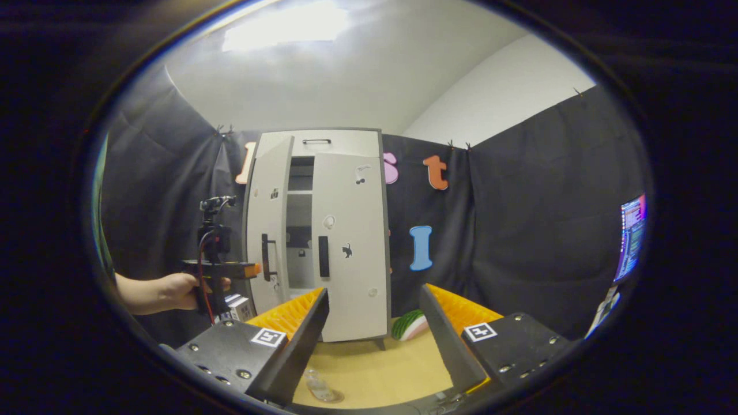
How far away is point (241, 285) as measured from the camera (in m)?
0.658

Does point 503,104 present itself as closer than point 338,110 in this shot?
Yes

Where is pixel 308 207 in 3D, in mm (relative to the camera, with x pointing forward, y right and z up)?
(868, -299, 23)

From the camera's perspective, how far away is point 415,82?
5.278 ft

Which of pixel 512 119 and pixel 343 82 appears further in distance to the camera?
pixel 343 82

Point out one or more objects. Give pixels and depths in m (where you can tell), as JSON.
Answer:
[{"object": "worktop", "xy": [369, 362]}, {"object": "bottle", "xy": [319, 387]}, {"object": "cabinet", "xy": [323, 231], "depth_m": 0.605}]

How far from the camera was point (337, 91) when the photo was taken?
69.45 inches

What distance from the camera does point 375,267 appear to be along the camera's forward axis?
0.616m

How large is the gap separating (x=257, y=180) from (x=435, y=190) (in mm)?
1020

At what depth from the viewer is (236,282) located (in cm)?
65.3

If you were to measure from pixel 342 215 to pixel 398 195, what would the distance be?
1.784ft

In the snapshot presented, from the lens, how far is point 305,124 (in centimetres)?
234.9

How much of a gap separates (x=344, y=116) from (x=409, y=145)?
159.9 centimetres

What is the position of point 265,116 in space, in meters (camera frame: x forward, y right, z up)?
(1.971, -1.468, 1.519)

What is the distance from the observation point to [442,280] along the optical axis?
1.043 m

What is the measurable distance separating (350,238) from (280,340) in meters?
0.560

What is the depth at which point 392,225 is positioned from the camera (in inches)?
41.33

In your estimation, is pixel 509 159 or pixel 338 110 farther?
pixel 338 110
